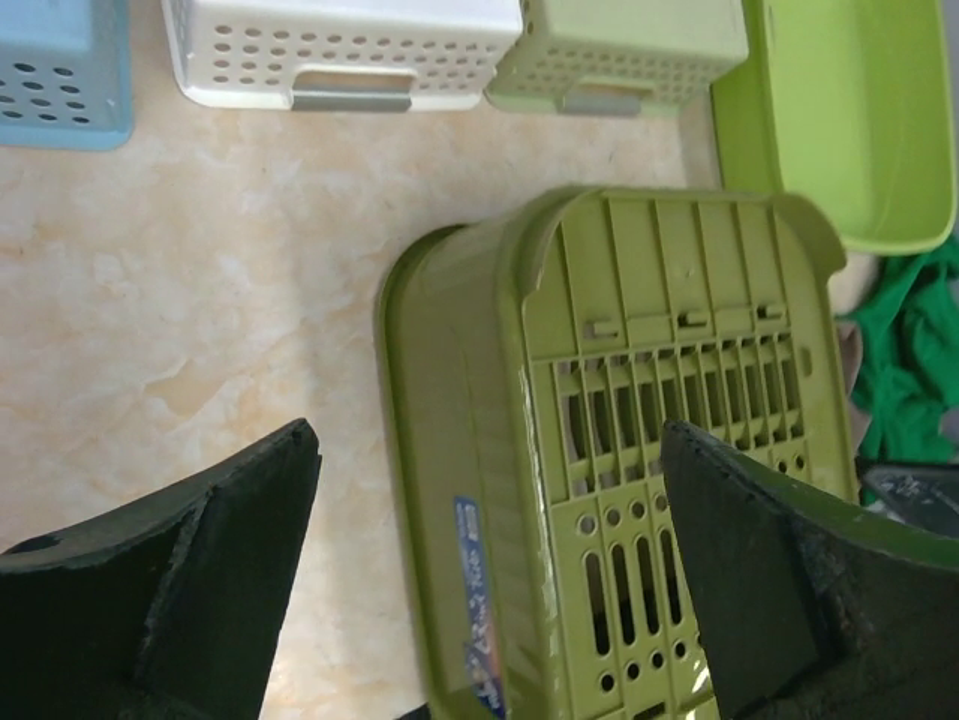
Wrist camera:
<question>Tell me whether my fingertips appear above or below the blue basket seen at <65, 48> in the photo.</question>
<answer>The fingertips appear below the blue basket seen at <65, 48> in the photo.</answer>
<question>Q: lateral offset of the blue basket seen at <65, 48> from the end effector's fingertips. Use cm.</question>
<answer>Probably 19.0 centimeters to the left.</answer>
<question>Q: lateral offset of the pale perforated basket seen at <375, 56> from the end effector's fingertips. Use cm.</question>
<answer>Probably 7.2 centimeters to the left.</answer>
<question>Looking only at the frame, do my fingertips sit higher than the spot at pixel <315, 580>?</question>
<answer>Yes.</answer>
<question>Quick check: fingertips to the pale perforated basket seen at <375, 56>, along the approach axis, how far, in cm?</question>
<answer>Looks like 28.6 centimeters.</answer>
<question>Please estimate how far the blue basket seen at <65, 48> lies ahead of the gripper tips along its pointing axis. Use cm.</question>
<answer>18.8 centimeters in the pointing direction.</answer>
